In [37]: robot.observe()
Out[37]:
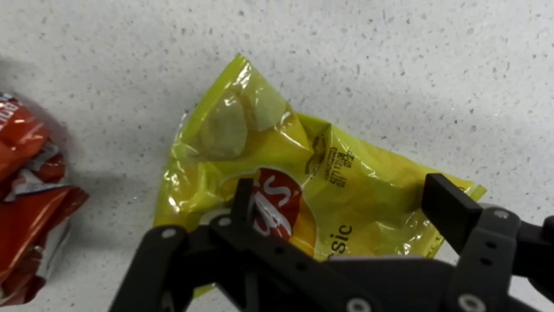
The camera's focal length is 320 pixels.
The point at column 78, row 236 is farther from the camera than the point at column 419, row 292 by 0.12 m.
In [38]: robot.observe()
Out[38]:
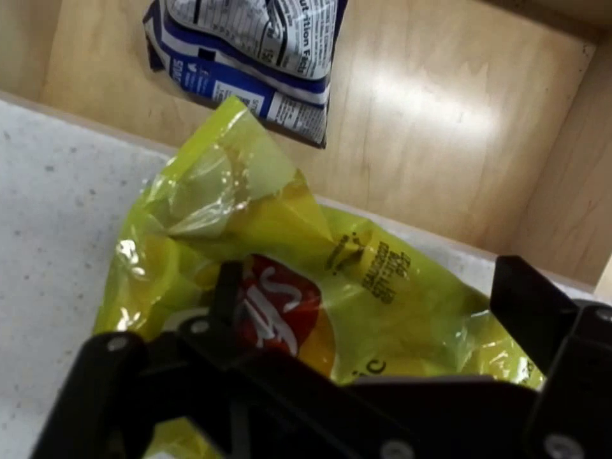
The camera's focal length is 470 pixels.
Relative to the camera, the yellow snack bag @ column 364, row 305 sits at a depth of 0.15 m.
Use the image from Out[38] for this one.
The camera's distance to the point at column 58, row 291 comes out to 0.17 m.
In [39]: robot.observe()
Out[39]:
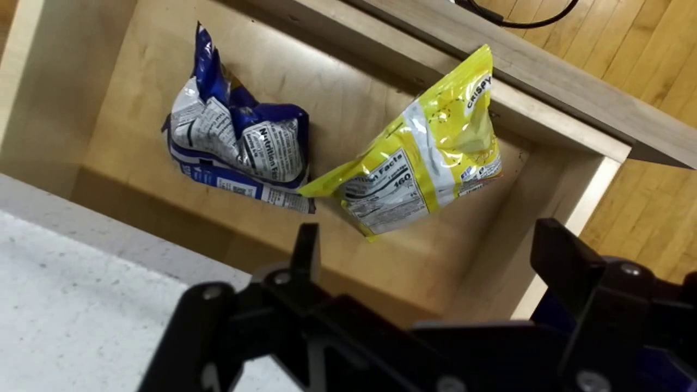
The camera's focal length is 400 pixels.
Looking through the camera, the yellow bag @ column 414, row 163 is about 0.23 m away.
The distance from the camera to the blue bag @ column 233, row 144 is 0.25 m.
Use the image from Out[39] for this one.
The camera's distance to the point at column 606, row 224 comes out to 1.09 m.
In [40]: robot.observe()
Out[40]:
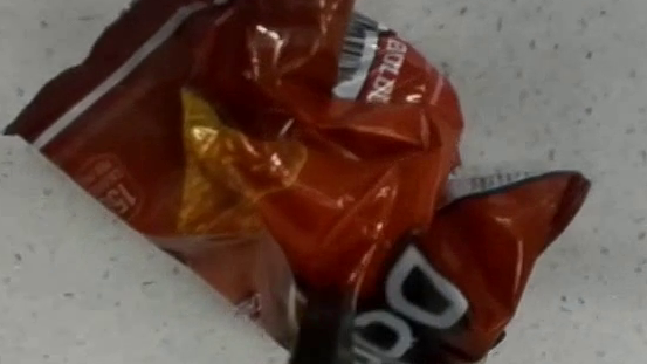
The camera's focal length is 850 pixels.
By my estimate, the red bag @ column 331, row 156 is 0.21 m from the camera.
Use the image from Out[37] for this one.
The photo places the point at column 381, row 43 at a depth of 0.16 m.
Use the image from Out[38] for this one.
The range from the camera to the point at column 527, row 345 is 0.14 m.
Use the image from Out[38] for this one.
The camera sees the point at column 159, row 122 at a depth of 0.31 m.
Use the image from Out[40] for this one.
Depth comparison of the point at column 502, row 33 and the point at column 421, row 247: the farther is the point at column 502, row 33.
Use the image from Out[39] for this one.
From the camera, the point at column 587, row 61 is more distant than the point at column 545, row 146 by 0.68 m.
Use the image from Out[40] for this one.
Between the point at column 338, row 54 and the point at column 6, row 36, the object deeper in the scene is the point at column 6, row 36.
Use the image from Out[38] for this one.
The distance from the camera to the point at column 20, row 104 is 0.16 m.
